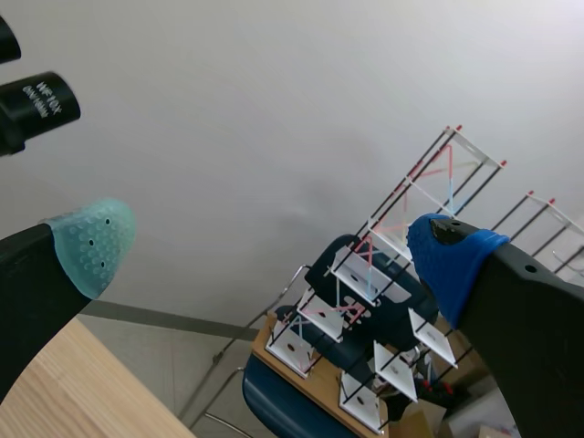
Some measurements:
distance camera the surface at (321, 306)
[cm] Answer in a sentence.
The surface at (321, 306) sits 110.2 centimeters from the camera.

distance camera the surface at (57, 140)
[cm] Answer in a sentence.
The surface at (57, 140) sits 102.8 centimeters from the camera.

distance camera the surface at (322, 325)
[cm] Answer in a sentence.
The surface at (322, 325) sits 101.0 centimeters from the camera.

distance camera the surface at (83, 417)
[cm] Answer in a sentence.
The surface at (83, 417) sits 39.8 centimeters from the camera.

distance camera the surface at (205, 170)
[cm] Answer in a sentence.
The surface at (205, 170) sits 115.8 centimeters from the camera.

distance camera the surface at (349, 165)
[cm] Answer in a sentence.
The surface at (349, 165) sits 123.7 centimeters from the camera.

